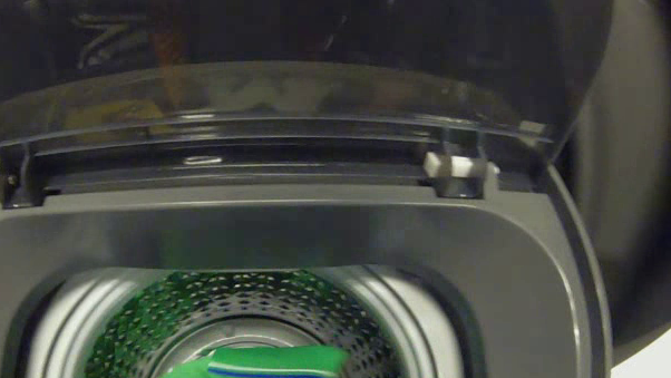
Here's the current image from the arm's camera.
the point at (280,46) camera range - 17 cm
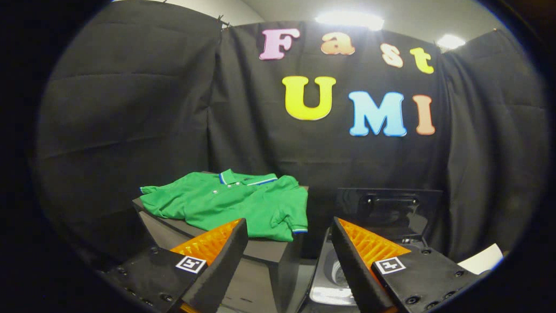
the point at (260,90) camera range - 100 cm
